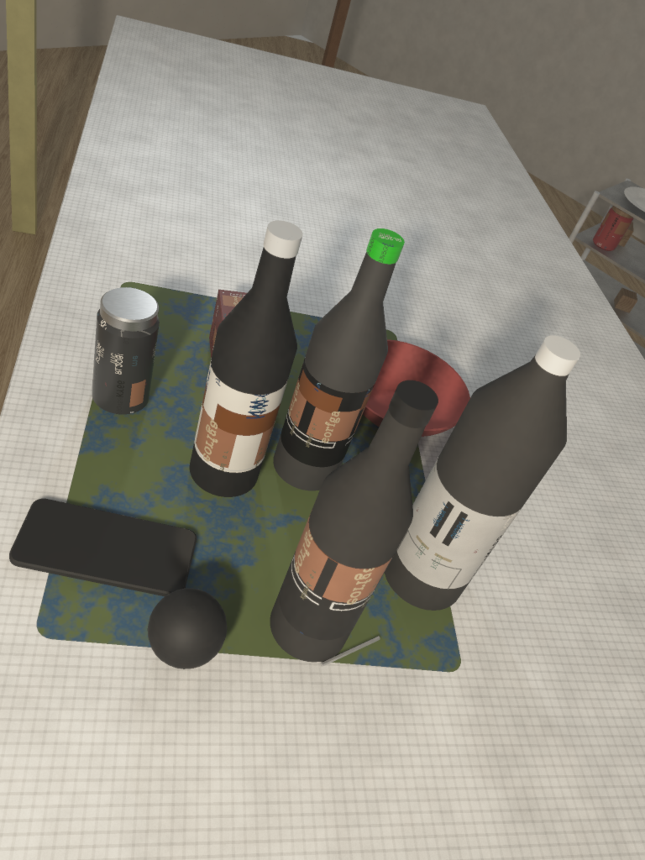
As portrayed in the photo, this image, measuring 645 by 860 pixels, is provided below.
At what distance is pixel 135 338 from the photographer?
2.473ft

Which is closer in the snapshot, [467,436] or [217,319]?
[467,436]

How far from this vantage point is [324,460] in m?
0.793

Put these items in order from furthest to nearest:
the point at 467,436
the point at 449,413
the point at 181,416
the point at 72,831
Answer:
the point at 449,413, the point at 181,416, the point at 467,436, the point at 72,831

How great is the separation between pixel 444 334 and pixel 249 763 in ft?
2.328

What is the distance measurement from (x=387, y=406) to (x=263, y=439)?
0.260 m

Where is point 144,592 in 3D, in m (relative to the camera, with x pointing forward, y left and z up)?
(0.682, 0.163, -0.149)

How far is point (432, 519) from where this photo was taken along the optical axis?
26.86 inches

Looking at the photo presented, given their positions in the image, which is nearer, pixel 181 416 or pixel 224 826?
pixel 224 826

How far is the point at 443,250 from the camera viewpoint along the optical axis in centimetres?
131.2

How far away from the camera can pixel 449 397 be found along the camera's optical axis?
969 mm

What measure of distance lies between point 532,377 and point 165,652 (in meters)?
0.369

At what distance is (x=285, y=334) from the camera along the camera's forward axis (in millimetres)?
664

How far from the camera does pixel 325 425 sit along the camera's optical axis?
75.5cm

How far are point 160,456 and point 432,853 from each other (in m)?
0.459

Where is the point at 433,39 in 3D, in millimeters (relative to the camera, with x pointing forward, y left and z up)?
(4161, -625, 2191)

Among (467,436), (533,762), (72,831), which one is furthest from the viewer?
(533,762)

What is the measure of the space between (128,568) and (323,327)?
0.290 meters

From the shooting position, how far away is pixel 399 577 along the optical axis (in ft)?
2.445

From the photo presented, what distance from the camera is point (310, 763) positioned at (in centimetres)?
61.2

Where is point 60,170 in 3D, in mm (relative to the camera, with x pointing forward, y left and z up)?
(2821, 996, 986)

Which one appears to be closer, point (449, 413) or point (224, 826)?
point (224, 826)

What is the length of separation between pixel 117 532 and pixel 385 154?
1.121 m
